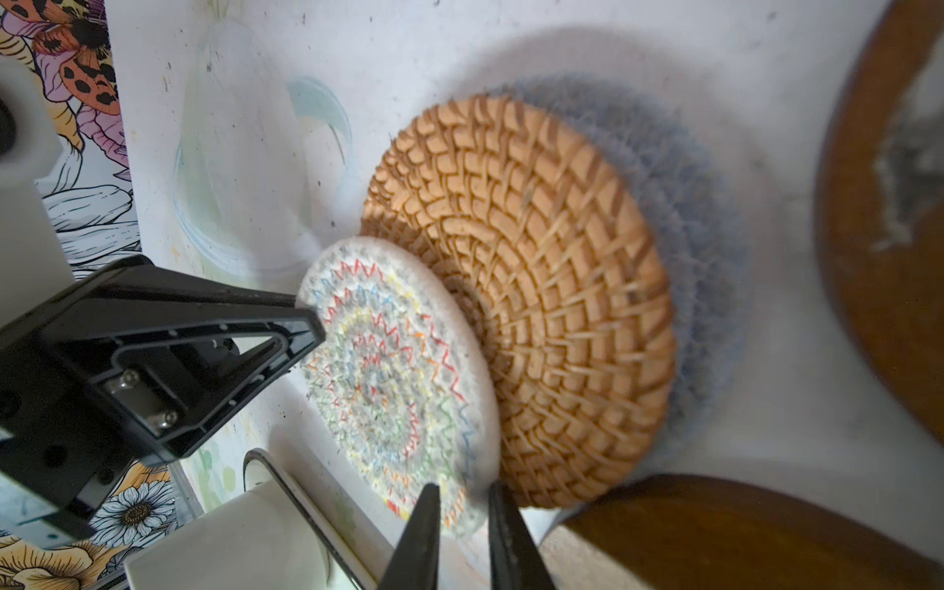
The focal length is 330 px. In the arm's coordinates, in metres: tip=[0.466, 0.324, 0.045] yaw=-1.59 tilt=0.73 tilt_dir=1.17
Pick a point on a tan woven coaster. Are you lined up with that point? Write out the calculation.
Tan woven coaster: at (496, 195)
Where the gripper would land if it went straight down: (464, 496)
Gap right in the picture ≈ 0.004 m
Gap up in the picture ≈ 0.079 m
Picture right, in the arm's axes = (cos(yaw), sin(yaw)) = (cos(-1.59), sin(-1.59)) = (-0.019, -1.000)
Picture up, in the arm's axes = (-sin(yaw), cos(yaw)) = (1.000, -0.019)
Move = gap right × picture right + gap up × picture up = 0.004 × (-0.019, -1.000) + 0.079 × (1.000, -0.019) = (0.079, -0.006) m
Goal = tip + move = (0.466, 0.324) + (0.079, -0.006) = (0.545, 0.318) m
Length of the move = √(0.079² + (-0.006)²) = 0.079 m
Lined up (within 0.02 m)? 0.079 ≥ 0.02, so no
